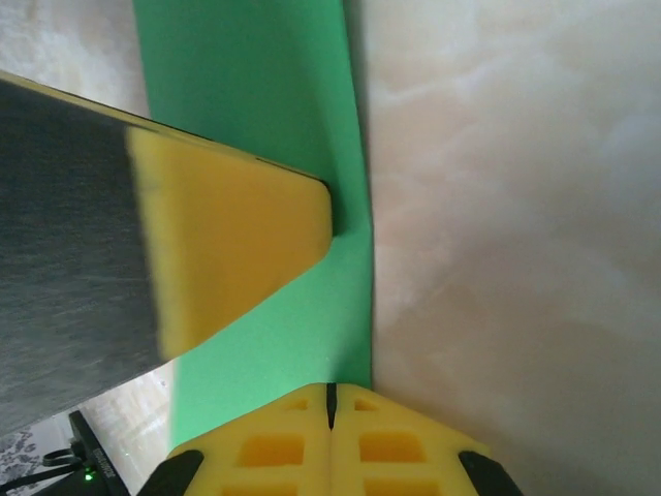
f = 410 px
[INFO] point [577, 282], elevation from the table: 0.000 m.
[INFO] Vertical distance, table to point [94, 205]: 0.046 m.
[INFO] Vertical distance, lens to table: 0.062 m.
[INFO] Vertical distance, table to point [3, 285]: 0.058 m.
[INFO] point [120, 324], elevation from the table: 0.047 m.
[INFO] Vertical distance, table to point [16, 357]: 0.059 m.
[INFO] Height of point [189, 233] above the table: 0.035 m.
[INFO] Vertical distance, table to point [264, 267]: 0.022 m.
